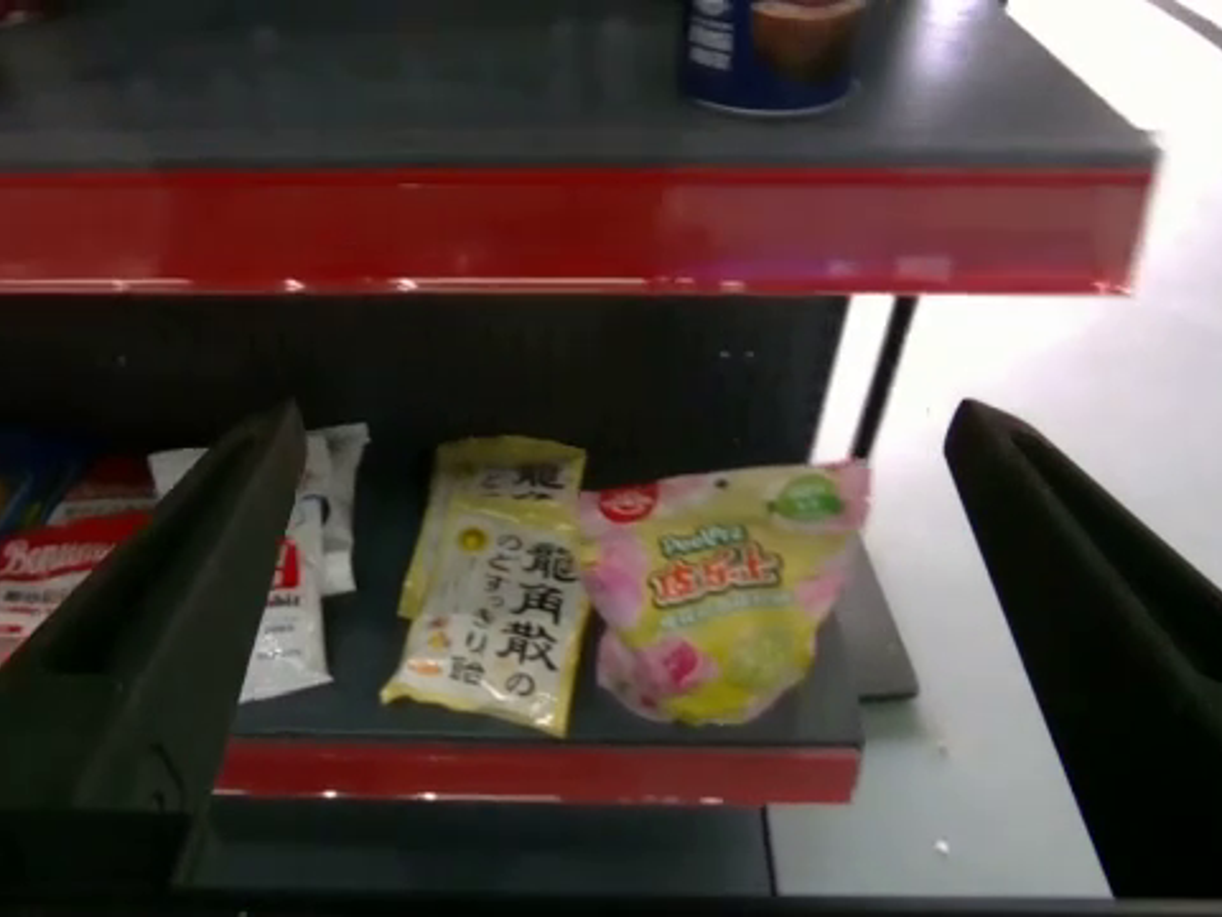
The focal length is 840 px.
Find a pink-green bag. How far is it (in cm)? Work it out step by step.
Location: (726, 592)
Edges: (595, 606), (842, 589)
Apparent size = √((842 - 595)² + (606 - 589)²) = 248 px
Real size ≈ 15.5 cm
Distance from the camera = focal length · real size / apparent size = 840 · 15.5 / 248 = 52.5 cm
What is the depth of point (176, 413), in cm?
76.8
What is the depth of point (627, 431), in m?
0.773
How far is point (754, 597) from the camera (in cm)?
52.4
